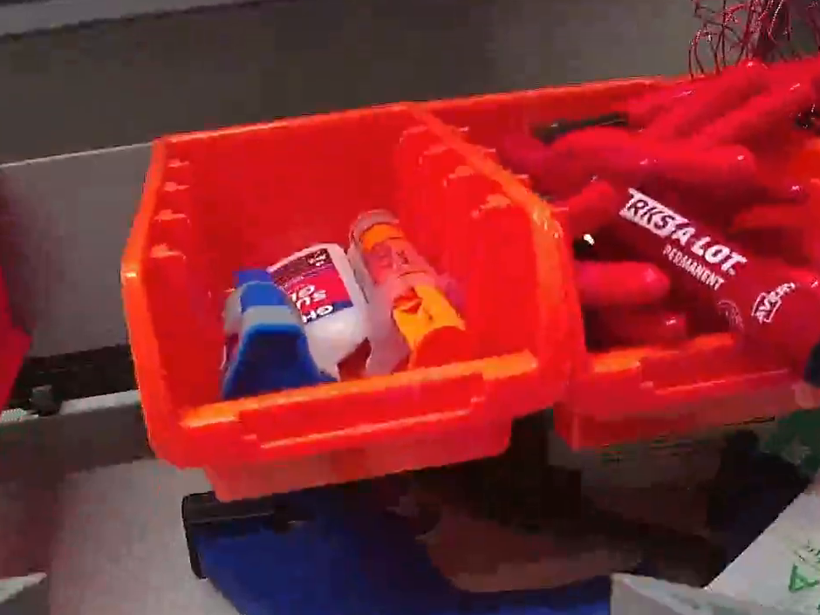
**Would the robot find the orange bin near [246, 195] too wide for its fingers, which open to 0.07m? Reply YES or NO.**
YES

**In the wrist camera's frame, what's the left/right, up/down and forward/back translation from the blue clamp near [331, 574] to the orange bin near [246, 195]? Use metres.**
Left: 0.03m, then up: 0.14m, then forward: 0.04m

